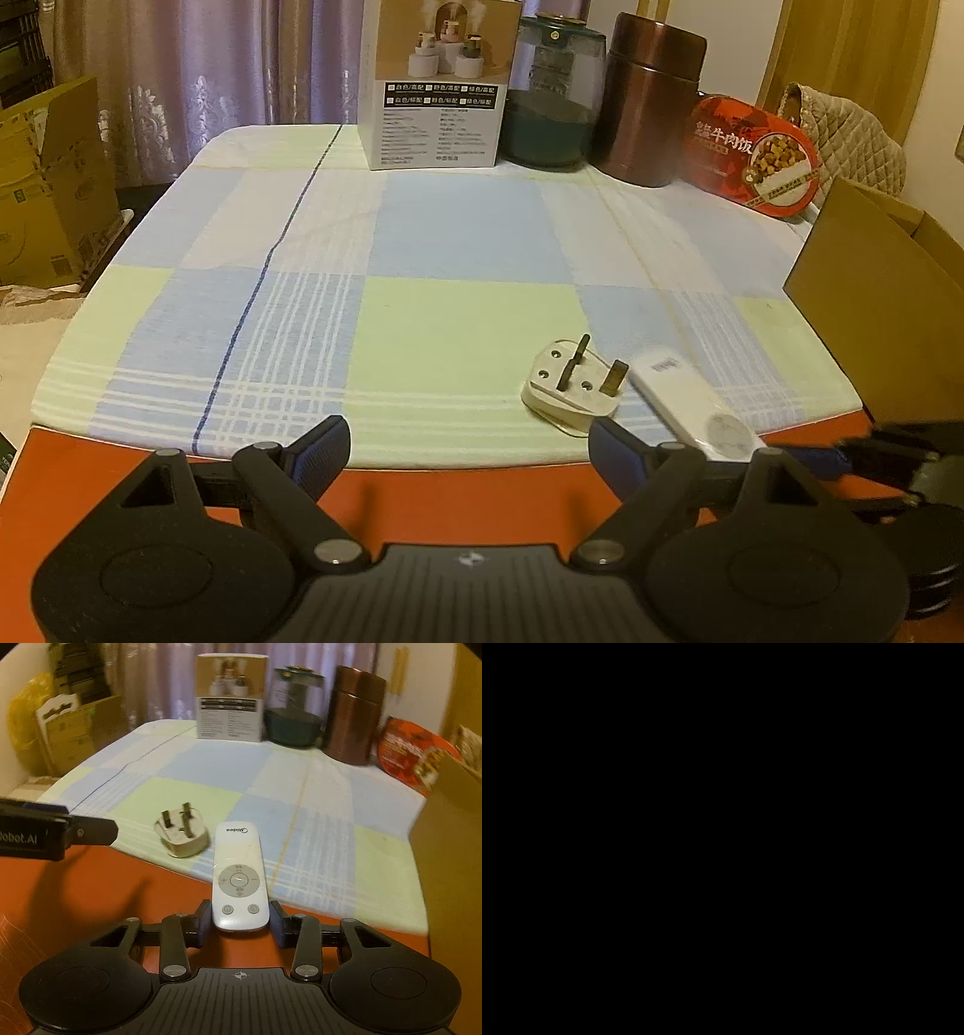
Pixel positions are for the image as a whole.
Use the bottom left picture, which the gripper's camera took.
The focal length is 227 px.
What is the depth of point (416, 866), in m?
0.21
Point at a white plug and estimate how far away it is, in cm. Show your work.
Location: (181, 834)
Endpoints: (162, 842), (203, 821)
Size in pixels = √((203 - 162)² + (842 - 821)²) = 46 px
Physical size ≈ 4.4 cm
Depth = focal length × physical size / size in pixels = 227 × 4.4 / 46 = 21.7 cm
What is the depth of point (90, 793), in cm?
28.4
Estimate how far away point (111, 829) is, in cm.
13.5
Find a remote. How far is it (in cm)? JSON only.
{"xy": [239, 878], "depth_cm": 15.4}
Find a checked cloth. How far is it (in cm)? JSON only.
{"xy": [301, 787], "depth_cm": 30.1}
